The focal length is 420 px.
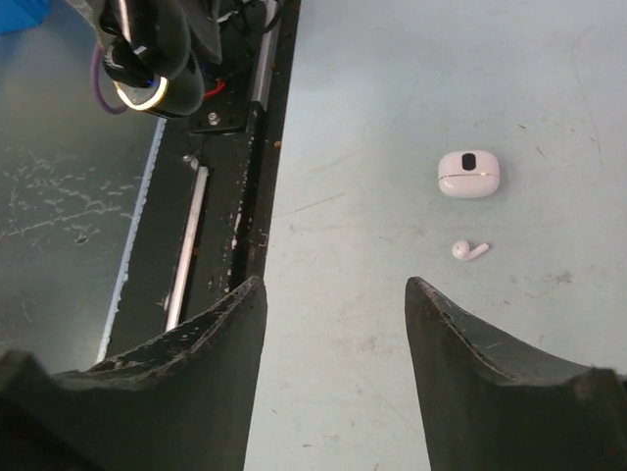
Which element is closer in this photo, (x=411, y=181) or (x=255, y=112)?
(x=411, y=181)

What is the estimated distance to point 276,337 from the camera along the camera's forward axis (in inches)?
15.16

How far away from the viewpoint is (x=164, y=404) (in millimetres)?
66

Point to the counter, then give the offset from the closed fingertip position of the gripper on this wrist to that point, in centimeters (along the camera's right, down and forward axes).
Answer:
(505, 78), offset (19.0, -17.9, 27.3)

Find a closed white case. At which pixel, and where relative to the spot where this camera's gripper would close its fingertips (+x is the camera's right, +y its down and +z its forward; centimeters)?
(467, 174), offset (13.0, -7.3, 21.9)

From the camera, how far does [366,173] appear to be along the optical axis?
1.389 ft

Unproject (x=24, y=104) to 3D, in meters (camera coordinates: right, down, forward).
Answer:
(-0.402, -0.183, 0.605)

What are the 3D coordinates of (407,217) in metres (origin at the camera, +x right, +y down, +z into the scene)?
(0.089, -0.017, 0.394)

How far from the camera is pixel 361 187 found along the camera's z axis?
419mm

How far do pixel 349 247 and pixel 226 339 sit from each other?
0.996 ft

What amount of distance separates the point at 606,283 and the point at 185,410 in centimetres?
36.3

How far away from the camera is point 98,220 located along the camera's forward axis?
19.20 inches

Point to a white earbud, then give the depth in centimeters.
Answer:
(469, 251), 36.1 centimeters

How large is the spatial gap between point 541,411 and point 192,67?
0.146 meters

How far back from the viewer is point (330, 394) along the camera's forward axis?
0.353 m

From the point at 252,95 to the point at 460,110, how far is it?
0.235 meters

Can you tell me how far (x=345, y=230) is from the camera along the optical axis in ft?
1.331

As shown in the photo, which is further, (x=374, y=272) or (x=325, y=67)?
(x=325, y=67)

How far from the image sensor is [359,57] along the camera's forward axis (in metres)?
0.484

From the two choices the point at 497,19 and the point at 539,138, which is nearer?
the point at 539,138
